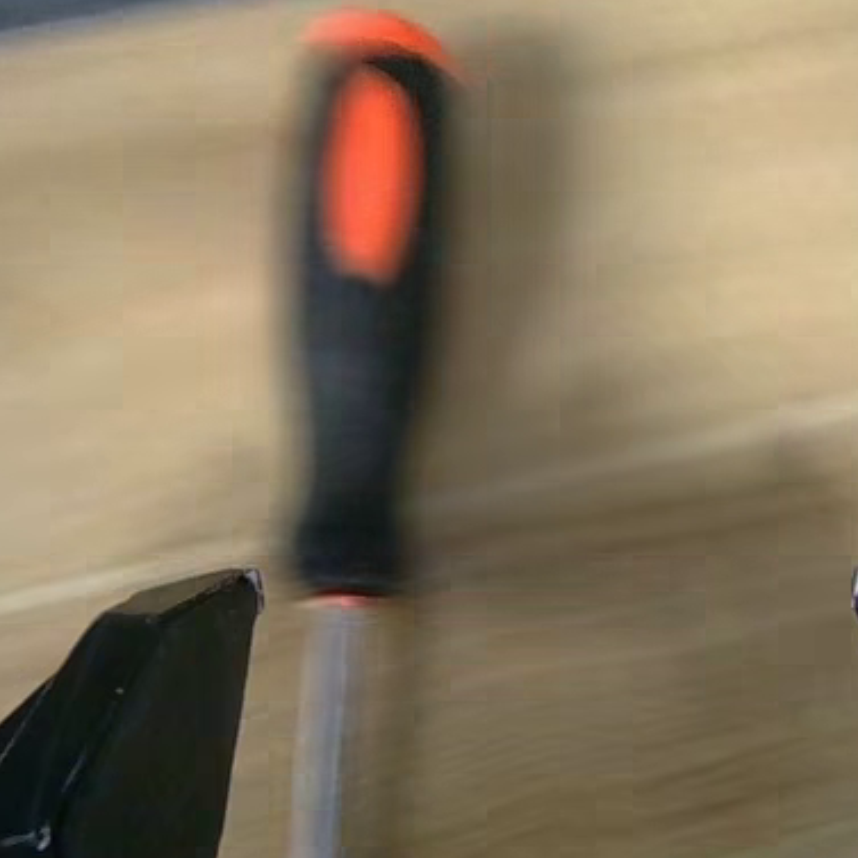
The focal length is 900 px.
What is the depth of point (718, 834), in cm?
12.4
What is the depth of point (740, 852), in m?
0.123
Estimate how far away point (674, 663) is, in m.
0.133
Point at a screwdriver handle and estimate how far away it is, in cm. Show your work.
Position in the image: (378, 114)
Opposite edges: (299, 300), (431, 306)
Size in the image = √((431 - 299)² + (306 - 300)²) = 132 px
Physical size ≈ 1.9 cm
Distance = focal length × physical size / size in the image = 900 × 1.9 / 132 = 13.0 cm
